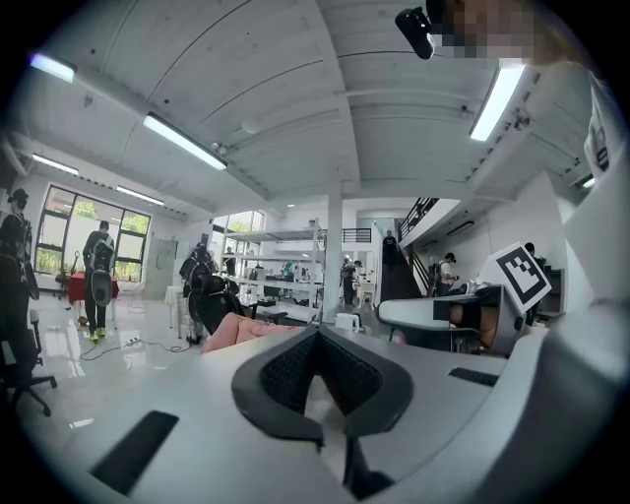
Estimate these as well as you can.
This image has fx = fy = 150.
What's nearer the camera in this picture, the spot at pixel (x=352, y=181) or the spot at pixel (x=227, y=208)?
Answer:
The spot at pixel (x=352, y=181)
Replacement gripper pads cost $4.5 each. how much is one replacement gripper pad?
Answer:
$4.5
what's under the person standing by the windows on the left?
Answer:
A shiny, reflective floor is under them.
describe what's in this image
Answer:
A fisheye view of a bright white workshop with several people standing around, metal shelving, big windows and a grey and black gripper in the foreground.
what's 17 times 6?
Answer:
102
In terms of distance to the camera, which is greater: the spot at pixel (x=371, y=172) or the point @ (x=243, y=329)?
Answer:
The spot at pixel (x=371, y=172)
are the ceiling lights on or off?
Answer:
They're on
